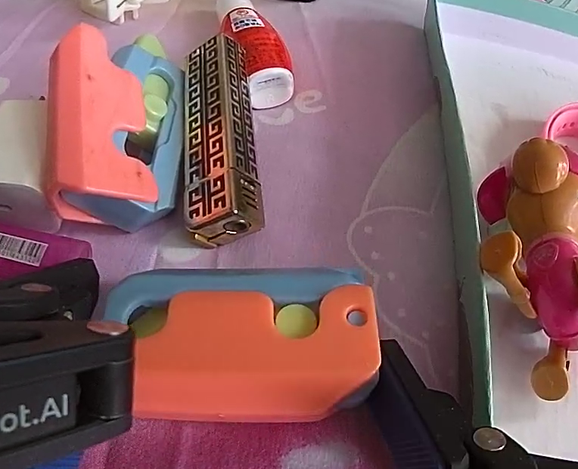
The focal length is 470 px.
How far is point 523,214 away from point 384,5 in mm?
167

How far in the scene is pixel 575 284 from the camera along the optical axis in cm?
10.5

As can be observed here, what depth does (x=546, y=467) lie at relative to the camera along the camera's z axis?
0.074 meters

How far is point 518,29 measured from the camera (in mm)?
209

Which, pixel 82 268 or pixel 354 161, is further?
pixel 354 161

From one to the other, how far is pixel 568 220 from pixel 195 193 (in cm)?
11.3

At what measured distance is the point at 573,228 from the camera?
117 millimetres

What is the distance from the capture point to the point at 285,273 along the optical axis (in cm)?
12.1

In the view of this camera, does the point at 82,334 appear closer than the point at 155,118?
Yes

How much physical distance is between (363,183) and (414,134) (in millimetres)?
36

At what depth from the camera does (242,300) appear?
114mm

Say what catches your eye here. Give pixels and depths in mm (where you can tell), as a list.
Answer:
- teal-rimmed white tray [455, 144]
- orange-and-blue plastic toy cutter [247, 344]: 106 mm

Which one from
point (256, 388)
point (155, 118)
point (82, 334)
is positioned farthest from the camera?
point (155, 118)

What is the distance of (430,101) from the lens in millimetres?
190

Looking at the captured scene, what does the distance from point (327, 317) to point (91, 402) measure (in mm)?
59

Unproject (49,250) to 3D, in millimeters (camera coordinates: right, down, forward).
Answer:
(-74, 5, 131)

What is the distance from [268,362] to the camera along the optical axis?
0.104 metres

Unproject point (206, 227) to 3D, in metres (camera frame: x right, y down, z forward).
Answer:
(-0.024, -0.002, 0.137)
